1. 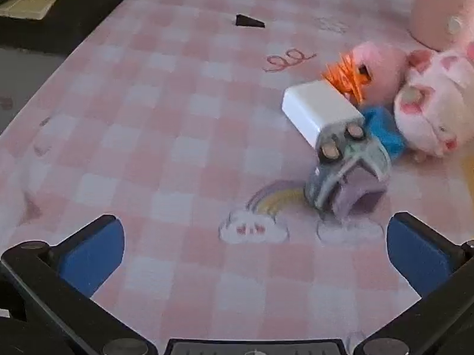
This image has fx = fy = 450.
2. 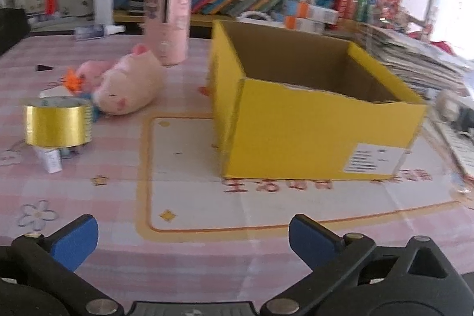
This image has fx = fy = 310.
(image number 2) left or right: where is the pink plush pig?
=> Left.
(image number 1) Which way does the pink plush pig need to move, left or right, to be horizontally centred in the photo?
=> Left.
